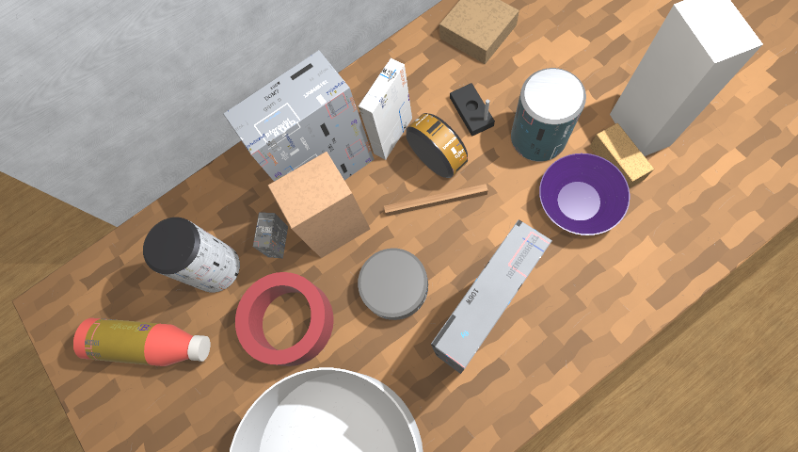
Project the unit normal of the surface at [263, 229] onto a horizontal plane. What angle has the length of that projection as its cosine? Around 90°
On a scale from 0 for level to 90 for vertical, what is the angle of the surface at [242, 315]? Around 0°
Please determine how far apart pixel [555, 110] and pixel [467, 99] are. Around 15 centimetres
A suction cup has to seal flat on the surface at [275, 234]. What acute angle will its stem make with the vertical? Around 89°
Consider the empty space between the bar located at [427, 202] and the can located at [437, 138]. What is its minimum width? Around 2 centimetres
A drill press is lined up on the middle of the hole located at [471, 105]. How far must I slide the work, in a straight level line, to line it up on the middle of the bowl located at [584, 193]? Around 19 centimetres
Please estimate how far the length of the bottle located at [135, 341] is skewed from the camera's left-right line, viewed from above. Around 5°
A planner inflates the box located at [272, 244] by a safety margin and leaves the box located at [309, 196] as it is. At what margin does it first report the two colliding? Around 2 centimetres
